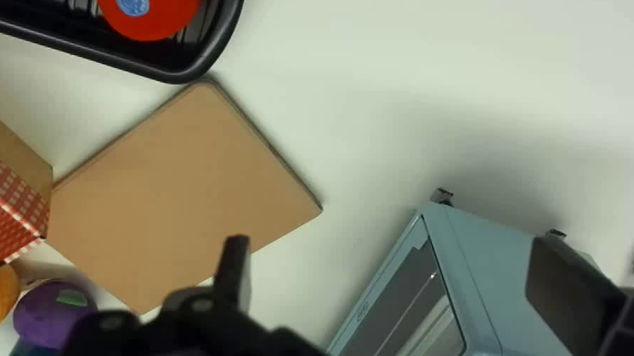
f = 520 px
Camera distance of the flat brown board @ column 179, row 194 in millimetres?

approx. 485 millimetres

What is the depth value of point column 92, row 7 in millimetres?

approx. 406 millimetres

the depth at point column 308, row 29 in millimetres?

approx. 418 millimetres

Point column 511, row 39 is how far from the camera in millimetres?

approx. 428 millimetres

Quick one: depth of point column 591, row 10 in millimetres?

approx. 418 millimetres

